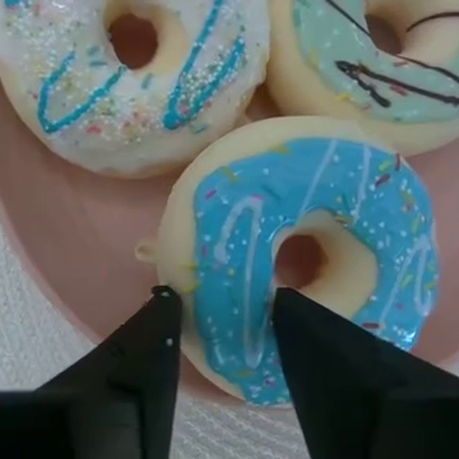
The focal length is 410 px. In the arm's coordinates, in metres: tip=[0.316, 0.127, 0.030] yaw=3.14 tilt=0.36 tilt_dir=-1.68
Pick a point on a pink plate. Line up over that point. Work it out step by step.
Pink plate: pixel (66, 230)
Going straight down, the gripper lands at: (227, 300)
Offset right in the picture ≈ -0.048 m
Offset up in the picture ≈ 0.018 m
Picture right, in the arm's axes = (cos(yaw), sin(yaw)) = (cos(3.14), sin(3.14)) = (-1.000, 0.002)
Picture up, in the arm's axes = (-sin(yaw), cos(yaw)) = (-0.002, -1.000)
Move = offset right × picture right + offset up × picture up = -0.048 × (-1.000, 0.002) + 0.018 × (-0.002, -1.000) = (0.048, -0.018) m
New position = tip + move = (0.316, 0.127) + (0.048, -0.018) = (0.364, 0.109) m
Distance to move = √(0.048² + (-0.018)²) = 0.051 m
Already lined up (within 0.02 m)? 0.051 ≥ 0.02, so no
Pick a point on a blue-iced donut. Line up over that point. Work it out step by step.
Blue-iced donut: pixel (309, 249)
Going straight down, the gripper lands at: (227, 300)
Offset right in the picture ≈ 0.028 m
Offset up in the picture ≈ 0.012 m
Picture right, in the arm's axes = (cos(yaw), sin(yaw)) = (cos(3.14), sin(3.14)) = (-1.000, 0.002)
Picture up, in the arm's axes = (-sin(yaw), cos(yaw)) = (-0.002, -1.000)
Move = offset right × picture right + offset up × picture up = 0.028 × (-1.000, 0.002) + 0.012 × (-0.002, -1.000) = (-0.028, -0.012) m
New position = tip + move = (0.316, 0.127) + (-0.028, -0.012) = (0.288, 0.115) m
Distance to move = √((-0.028)² + (-0.012)²) = 0.030 m
Already lined up (within 0.02 m)? 0.030 ≥ 0.02, so no
